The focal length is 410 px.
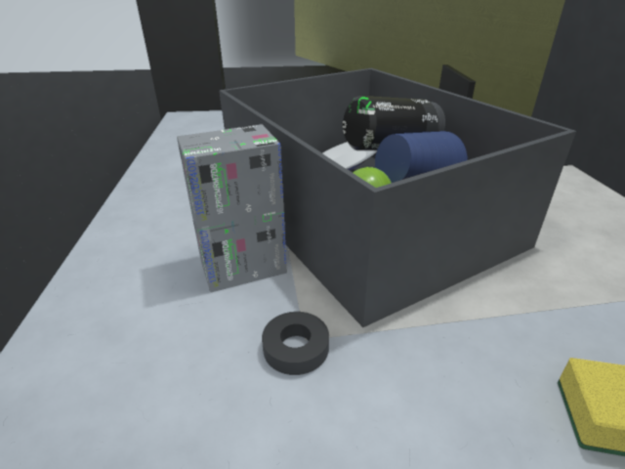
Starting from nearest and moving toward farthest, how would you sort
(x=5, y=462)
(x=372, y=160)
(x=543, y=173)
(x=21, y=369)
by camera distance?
1. (x=5, y=462)
2. (x=21, y=369)
3. (x=543, y=173)
4. (x=372, y=160)

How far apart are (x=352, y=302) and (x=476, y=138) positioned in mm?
329

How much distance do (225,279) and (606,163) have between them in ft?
3.00

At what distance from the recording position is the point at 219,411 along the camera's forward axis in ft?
1.24

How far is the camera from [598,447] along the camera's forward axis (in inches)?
13.43

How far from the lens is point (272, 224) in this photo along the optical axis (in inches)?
19.41

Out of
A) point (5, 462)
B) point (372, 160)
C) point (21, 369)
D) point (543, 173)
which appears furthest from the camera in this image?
point (372, 160)

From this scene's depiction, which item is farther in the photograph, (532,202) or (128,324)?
(532,202)

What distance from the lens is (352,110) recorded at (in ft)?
1.87

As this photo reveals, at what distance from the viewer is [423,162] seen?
510 millimetres

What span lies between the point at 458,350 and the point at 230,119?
1.515ft

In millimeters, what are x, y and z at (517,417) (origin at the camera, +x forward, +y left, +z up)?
(370, -183, -164)

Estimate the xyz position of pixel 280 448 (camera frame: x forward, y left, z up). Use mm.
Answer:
(348, 27, -180)

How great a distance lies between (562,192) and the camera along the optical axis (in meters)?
0.72

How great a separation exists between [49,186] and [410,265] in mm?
2408

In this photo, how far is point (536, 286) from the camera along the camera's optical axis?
1.692 ft

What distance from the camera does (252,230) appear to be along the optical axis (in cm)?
48.6

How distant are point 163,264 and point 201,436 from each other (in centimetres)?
26.5

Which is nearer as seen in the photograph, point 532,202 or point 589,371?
point 589,371

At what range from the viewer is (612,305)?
0.49 meters

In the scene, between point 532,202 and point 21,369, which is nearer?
point 21,369

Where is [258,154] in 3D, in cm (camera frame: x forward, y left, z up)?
(44.0, 5.8, 8.5)

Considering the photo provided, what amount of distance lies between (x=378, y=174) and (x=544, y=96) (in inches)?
36.14
